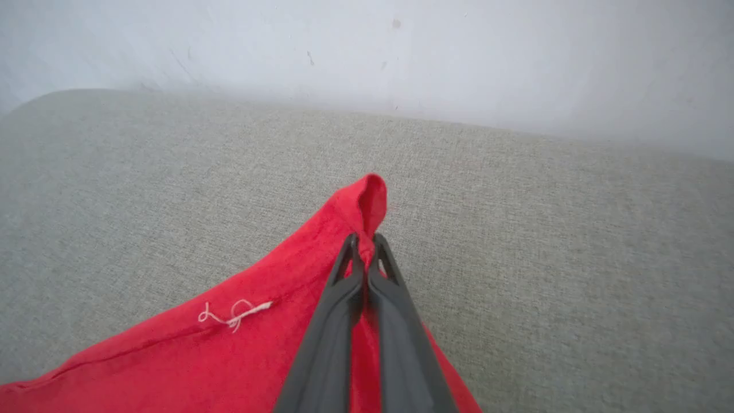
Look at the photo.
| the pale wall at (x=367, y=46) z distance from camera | 34.9 cm |
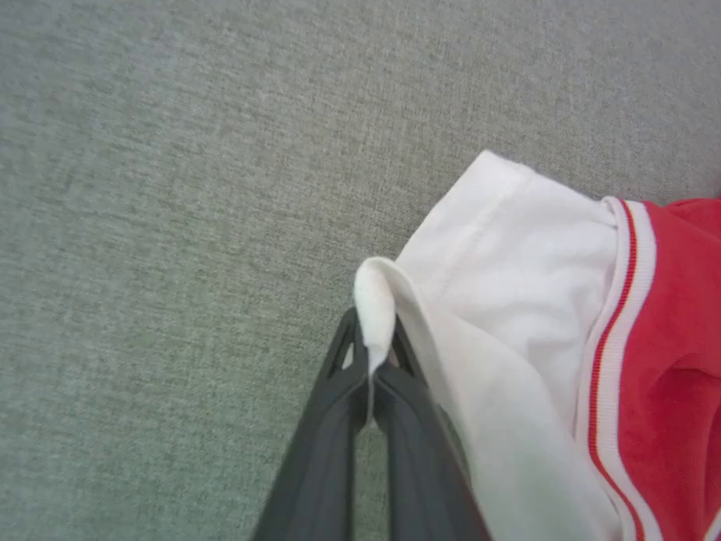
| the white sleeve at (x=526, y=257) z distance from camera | 12.3 cm |
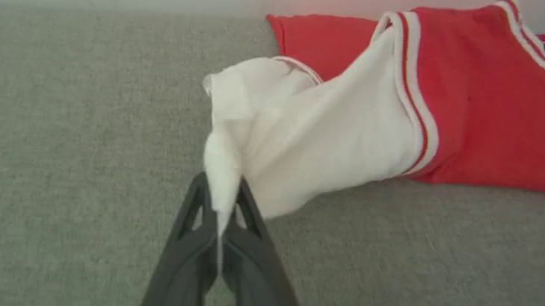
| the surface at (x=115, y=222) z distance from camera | 15.7 cm |
